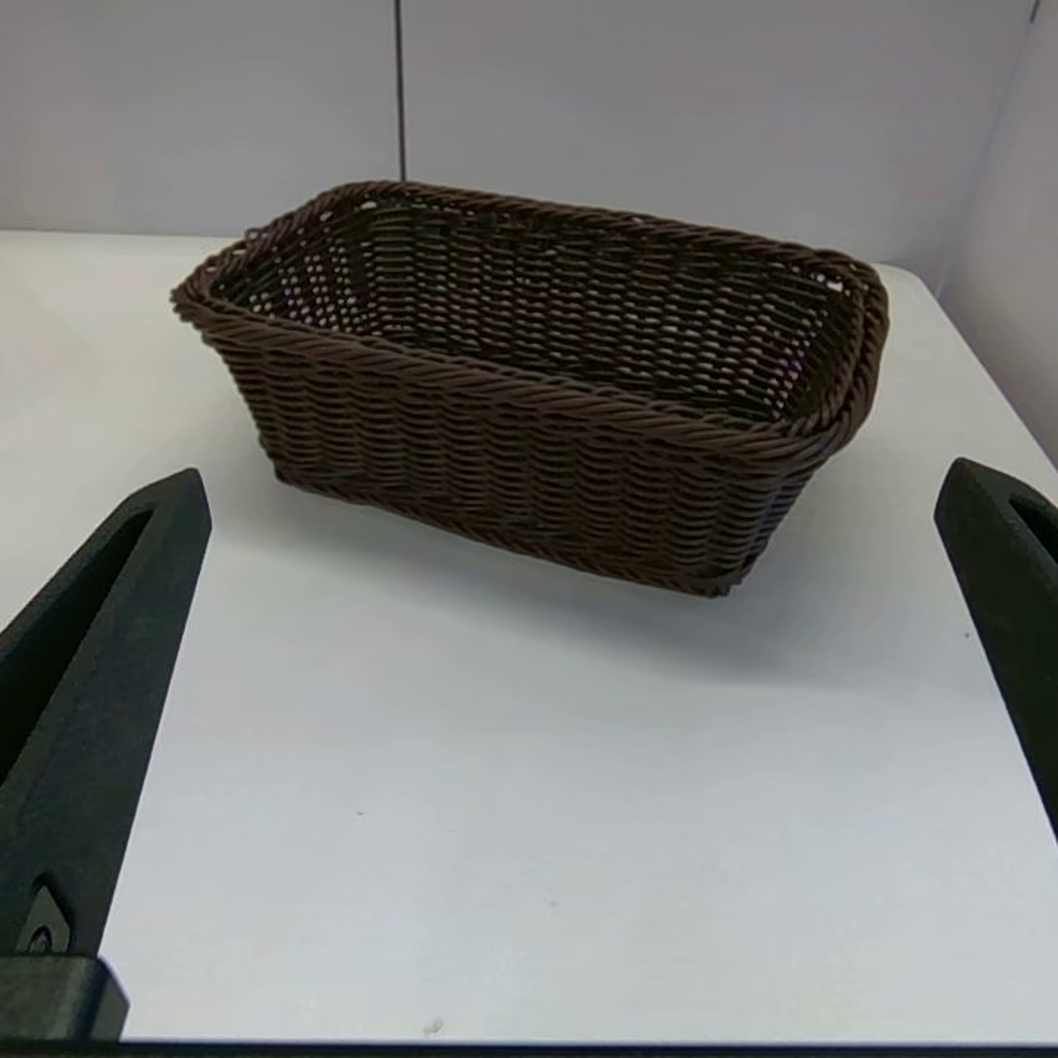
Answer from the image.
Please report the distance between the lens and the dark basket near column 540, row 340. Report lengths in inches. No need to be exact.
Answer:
20 inches
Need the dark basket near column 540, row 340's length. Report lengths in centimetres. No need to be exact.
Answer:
27 centimetres
